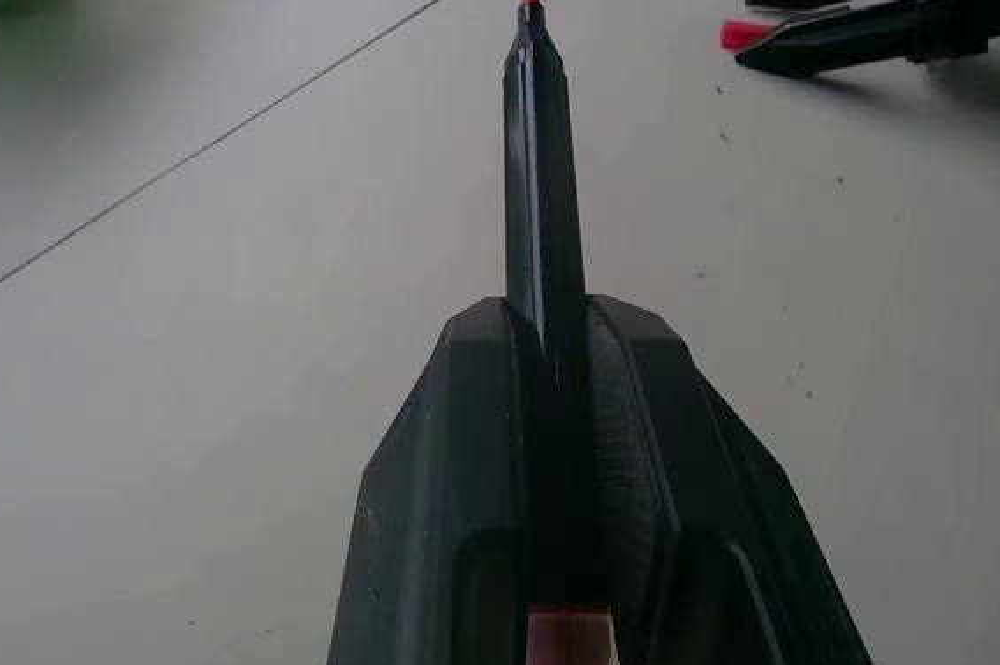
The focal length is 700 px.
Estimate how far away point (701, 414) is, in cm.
6.8
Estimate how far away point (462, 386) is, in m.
0.071
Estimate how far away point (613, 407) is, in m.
0.075
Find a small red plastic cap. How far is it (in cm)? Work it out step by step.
Location: (740, 34)
Edge pixels: (720, 36), (764, 36)
Span in the image = 764 - 720 = 44 px
Physical span ≈ 1.8 cm
Depth = focal length · physical span / span in the image = 700 · 1.8 / 44 = 28.6 cm
